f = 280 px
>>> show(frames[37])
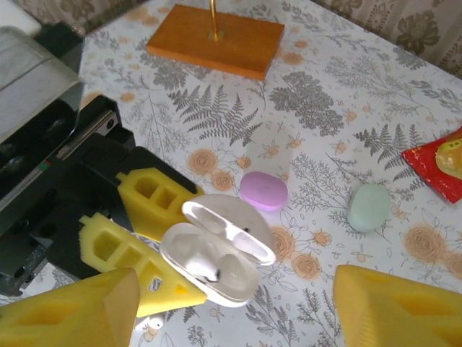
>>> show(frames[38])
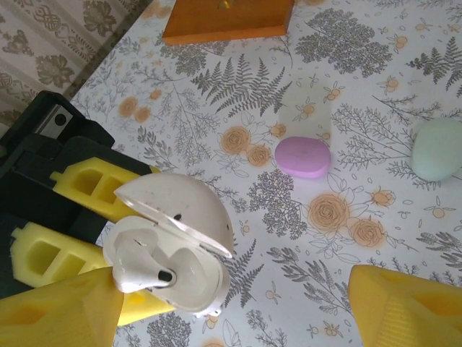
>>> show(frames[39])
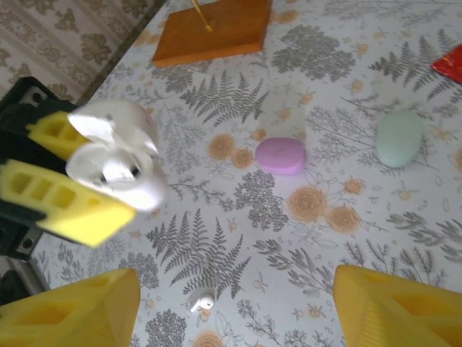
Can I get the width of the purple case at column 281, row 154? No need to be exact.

0.06 metres

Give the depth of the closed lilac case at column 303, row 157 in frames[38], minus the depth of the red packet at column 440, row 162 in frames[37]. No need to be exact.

-0.06 metres

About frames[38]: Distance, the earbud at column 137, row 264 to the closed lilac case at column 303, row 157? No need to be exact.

0.23 metres

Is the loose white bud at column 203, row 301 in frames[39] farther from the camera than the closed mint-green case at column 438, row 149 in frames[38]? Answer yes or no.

yes

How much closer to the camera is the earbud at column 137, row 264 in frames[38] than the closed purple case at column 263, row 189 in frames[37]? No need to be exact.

0.24 metres

